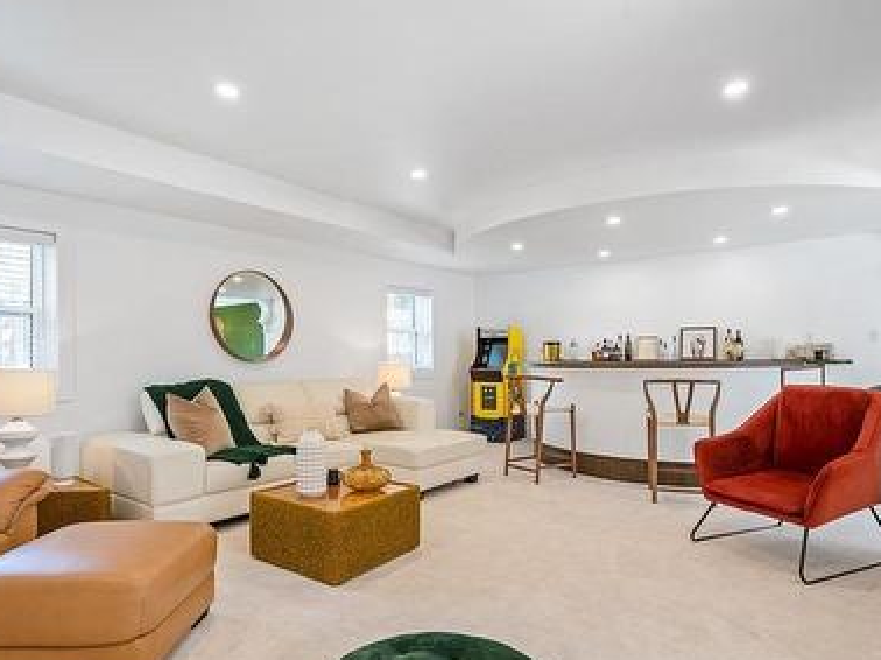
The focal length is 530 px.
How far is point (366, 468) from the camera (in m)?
2.869
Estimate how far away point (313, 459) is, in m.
2.840
